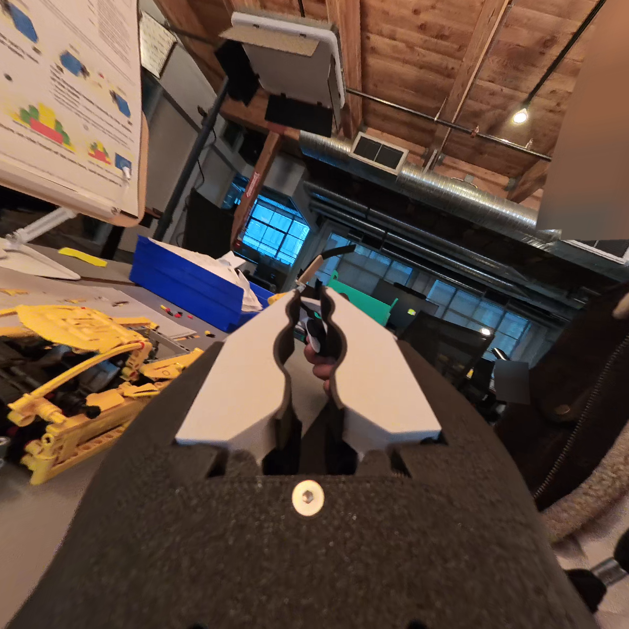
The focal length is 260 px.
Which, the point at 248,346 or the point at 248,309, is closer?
the point at 248,346

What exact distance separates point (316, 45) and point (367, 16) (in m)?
3.13

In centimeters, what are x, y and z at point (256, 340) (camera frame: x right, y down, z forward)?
(-2.1, 0.9, 9.5)

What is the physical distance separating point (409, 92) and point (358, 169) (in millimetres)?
975

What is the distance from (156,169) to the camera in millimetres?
4104

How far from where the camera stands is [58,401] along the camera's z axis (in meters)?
0.16

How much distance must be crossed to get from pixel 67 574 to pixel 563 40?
359.4cm

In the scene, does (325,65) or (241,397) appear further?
(325,65)

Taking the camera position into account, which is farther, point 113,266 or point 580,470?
point 113,266

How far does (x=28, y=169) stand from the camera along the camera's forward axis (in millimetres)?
332

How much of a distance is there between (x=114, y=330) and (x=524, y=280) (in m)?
6.11

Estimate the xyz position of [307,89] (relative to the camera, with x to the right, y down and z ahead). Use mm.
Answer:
(-21, -633, 743)

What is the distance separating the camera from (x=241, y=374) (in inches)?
3.19

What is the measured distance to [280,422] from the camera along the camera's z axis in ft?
0.23

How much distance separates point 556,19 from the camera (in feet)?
6.49

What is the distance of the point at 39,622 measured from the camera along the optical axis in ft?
0.13

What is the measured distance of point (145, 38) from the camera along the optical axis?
193.2cm

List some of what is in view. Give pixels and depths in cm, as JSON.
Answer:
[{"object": "half-built yellow lego car", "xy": [78, 343], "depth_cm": 17.2}, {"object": "blue bin", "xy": [190, 289], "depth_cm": 56.3}, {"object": "stand", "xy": [68, 102], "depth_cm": 37.3}]
